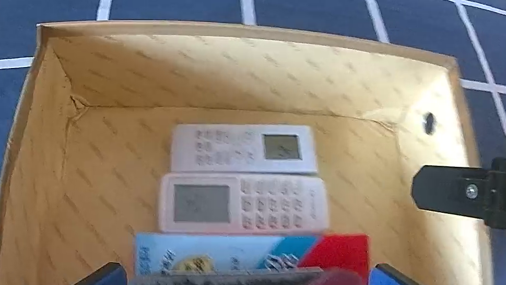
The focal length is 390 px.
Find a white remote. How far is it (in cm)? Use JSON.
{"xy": [194, 203], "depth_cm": 28.7}
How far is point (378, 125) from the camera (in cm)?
36.2
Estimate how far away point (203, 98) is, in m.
0.33
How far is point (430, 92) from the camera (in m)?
0.30
